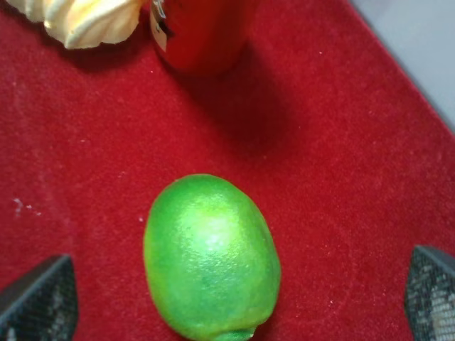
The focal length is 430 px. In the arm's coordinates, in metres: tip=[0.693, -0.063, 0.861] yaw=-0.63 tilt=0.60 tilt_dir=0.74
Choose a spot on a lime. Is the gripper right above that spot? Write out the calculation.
Lime: at (211, 256)
Spot straight below the gripper: (208, 271)
Gap right in the image ≈ 0.001 m
Gap up in the image ≈ 0.006 m
Image right, in the arm's axes = (cos(yaw), sin(yaw)) = (cos(-0.63), sin(-0.63)) = (0.808, -0.589)
Image up, in the arm's axes = (-sin(yaw), cos(yaw)) = (0.589, 0.808)
Move = gap right · image right + gap up · image up = 0.001 · (0.808, -0.589) + 0.006 · (0.589, 0.808) = (0.004, 0.004) m
New position = tip + move = (0.693, -0.063) + (0.004, 0.004) = (0.697, -0.059) m
Distance to move = √(0.004² + 0.004²) = 0.006 m
Lined up (within 0.02 m)? 0.006 < 0.02, so yes
